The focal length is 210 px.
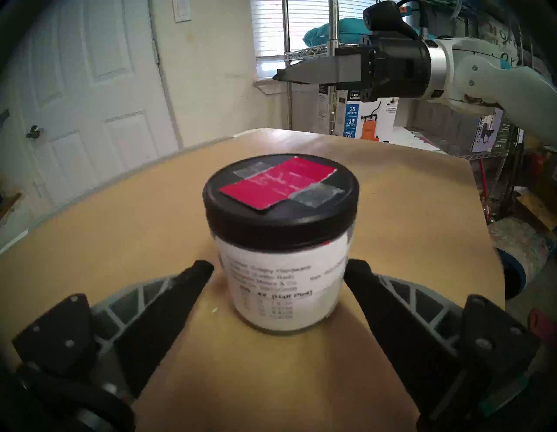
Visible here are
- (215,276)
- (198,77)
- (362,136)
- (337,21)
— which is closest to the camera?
(215,276)

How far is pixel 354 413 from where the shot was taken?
3.17 inches

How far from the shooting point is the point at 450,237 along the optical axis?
6.81 inches

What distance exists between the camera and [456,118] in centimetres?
90.2

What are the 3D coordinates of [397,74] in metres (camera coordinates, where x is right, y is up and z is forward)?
(0.128, 0.150, 0.200)

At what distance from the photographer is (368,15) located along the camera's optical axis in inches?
7.42

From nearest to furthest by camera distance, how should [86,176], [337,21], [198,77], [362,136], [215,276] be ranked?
[215,276] → [337,21] → [362,136] → [198,77] → [86,176]

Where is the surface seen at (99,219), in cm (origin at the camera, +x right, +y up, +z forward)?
(-20.8, -0.6, 22.1)

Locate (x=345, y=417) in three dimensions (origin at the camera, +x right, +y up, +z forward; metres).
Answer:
(0.031, -0.092, 0.080)

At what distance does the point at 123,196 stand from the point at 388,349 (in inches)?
12.66

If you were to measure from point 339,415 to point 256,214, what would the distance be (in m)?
0.099

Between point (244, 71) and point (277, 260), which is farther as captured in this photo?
point (244, 71)

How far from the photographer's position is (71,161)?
898mm

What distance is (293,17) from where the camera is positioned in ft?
2.708

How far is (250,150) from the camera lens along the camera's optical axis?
391mm

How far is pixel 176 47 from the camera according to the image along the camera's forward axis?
30.08 inches

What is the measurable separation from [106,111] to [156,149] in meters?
0.294

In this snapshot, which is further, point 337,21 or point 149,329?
point 337,21

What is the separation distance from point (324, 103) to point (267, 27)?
494 millimetres

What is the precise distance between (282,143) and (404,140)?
27.06 inches

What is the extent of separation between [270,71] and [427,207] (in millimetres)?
1038

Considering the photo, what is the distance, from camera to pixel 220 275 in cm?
15.5

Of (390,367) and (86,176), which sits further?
(86,176)
